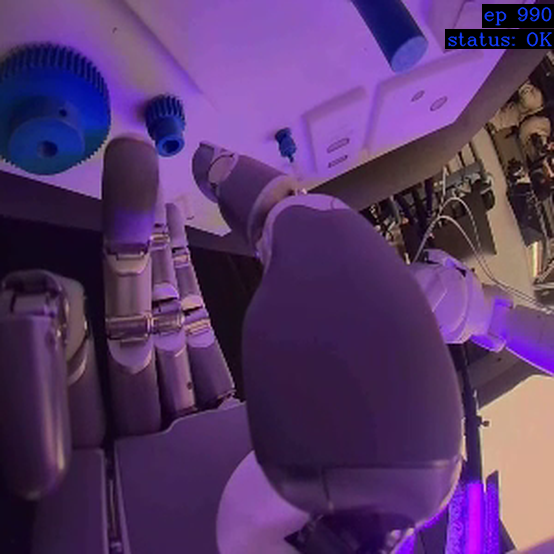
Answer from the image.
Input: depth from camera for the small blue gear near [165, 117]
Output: 0.111 meters
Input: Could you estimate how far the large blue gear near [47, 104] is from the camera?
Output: 0.061 meters
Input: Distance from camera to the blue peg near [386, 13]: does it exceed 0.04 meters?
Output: yep
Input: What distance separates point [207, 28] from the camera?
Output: 0.082 meters
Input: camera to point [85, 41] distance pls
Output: 0.062 meters
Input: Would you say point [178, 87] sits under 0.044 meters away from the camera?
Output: nope
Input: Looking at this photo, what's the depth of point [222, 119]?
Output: 0.148 meters
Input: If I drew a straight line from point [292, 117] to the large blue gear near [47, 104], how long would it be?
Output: 0.162 meters
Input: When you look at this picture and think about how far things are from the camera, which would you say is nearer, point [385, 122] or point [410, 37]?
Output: point [410, 37]
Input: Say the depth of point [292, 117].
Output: 0.178 meters
